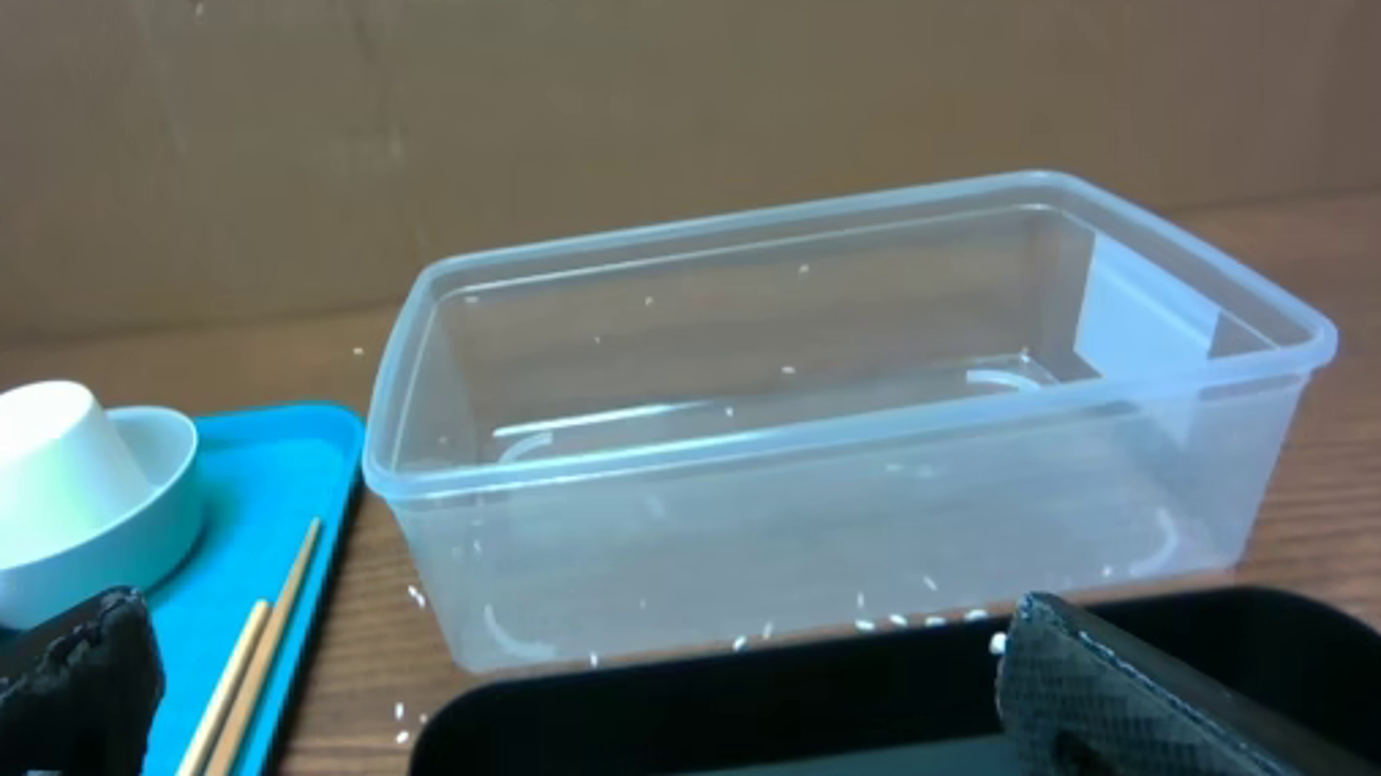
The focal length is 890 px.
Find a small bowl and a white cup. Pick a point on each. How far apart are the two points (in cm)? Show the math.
Small bowl: at (23, 592), depth: about 35.1 cm
White cup: at (47, 472), depth: about 36.0 cm
Gap across the image: about 4.7 cm
Depth gap = 36.0 - 35.1 = 0.9 cm
Straight-line distance = sqrt(gap across the image^2 + depth gap^2) = sqrt(4.7^2 + 0.9^2) = 4.8 cm
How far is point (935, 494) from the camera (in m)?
0.289
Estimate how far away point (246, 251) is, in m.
0.643
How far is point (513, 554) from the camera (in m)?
0.294
